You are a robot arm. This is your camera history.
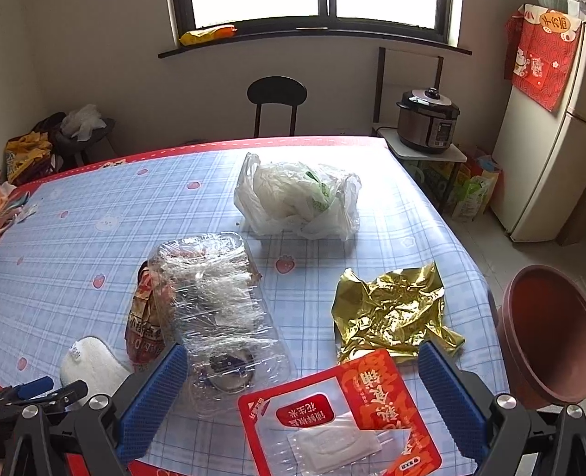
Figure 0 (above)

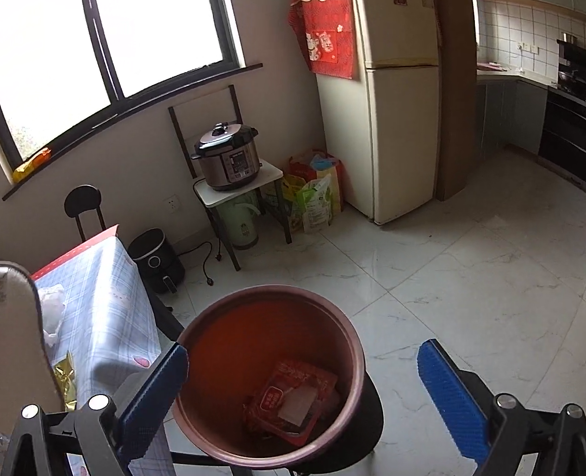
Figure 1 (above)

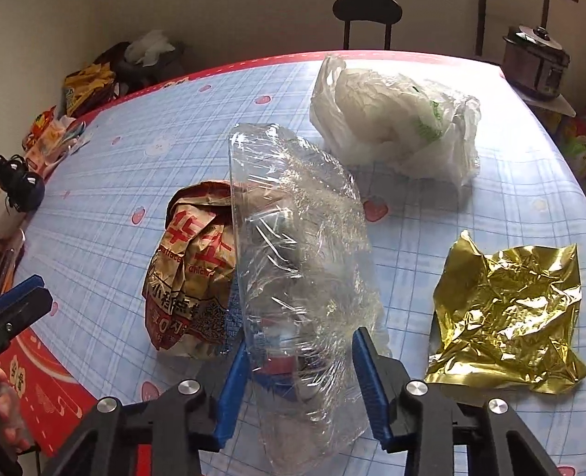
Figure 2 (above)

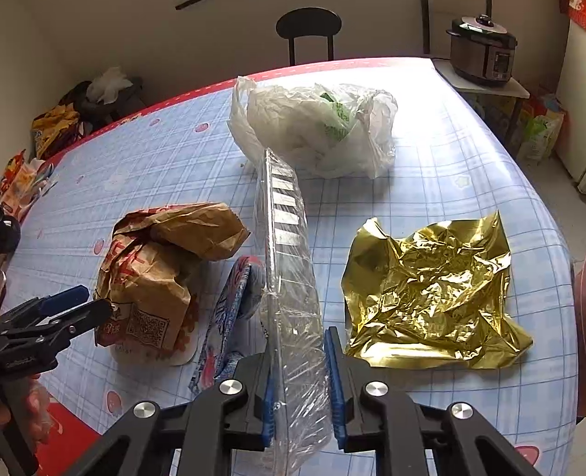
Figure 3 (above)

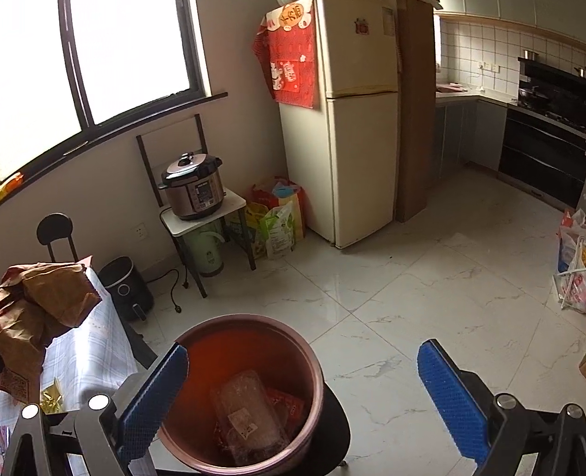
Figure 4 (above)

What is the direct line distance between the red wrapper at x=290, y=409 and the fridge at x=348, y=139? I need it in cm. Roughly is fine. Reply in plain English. A straight line from the red wrapper at x=290, y=409 to the fridge at x=348, y=139 would be 118 cm long.
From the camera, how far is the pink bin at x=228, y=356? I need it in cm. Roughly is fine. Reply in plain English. Seen from the camera, the pink bin at x=228, y=356 lies at a depth of 46 cm.
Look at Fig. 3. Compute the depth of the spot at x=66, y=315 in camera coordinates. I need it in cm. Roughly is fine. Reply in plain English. The distance between the lens and the spot at x=66, y=315 is 15 cm.
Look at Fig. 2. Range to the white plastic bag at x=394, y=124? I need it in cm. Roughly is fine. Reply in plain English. The white plastic bag at x=394, y=124 is at a depth of 23 cm.
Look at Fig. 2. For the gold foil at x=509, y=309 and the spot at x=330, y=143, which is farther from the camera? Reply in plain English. From the camera's viewpoint, the farther of the gold foil at x=509, y=309 and the spot at x=330, y=143 is the spot at x=330, y=143.
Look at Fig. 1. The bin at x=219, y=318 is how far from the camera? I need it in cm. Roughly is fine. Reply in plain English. The depth of the bin at x=219, y=318 is 41 cm.
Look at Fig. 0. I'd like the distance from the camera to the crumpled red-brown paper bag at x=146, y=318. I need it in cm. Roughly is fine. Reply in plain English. Along the camera's viewing axis, the crumpled red-brown paper bag at x=146, y=318 is 25 cm out.
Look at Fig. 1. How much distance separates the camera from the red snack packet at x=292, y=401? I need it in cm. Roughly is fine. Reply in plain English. From the lens, the red snack packet at x=292, y=401 is about 43 cm away.
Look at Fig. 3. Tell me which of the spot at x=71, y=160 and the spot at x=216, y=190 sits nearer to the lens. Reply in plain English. Looking at the spot at x=71, y=160 and the spot at x=216, y=190, what sits nearer the lens is the spot at x=216, y=190.
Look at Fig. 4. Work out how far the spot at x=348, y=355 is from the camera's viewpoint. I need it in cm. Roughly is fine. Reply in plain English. The estimated depth of the spot at x=348, y=355 from the camera is 110 cm.
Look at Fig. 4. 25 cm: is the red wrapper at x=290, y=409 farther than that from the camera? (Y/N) Y
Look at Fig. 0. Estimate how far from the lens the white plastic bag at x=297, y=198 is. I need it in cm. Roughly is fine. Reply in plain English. The depth of the white plastic bag at x=297, y=198 is 37 cm.
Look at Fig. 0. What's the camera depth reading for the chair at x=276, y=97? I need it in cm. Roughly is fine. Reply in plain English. The chair at x=276, y=97 is at a depth of 101 cm.
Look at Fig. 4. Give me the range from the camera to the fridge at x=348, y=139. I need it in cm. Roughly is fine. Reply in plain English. The fridge at x=348, y=139 has a depth from the camera of 129 cm.
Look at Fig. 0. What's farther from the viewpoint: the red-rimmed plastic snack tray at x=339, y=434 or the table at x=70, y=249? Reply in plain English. As for the red-rimmed plastic snack tray at x=339, y=434 and the table at x=70, y=249, the farther away is the table.
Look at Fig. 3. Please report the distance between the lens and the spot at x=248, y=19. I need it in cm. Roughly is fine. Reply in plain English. The range from the camera to the spot at x=248, y=19 is 99 cm.
